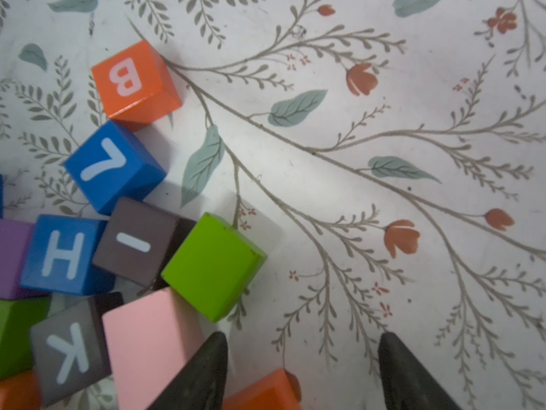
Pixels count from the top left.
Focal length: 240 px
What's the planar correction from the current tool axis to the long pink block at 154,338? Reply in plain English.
To aim the arm at the long pink block at 154,338, jog it 2.3 in to the left and 0.2 in up.
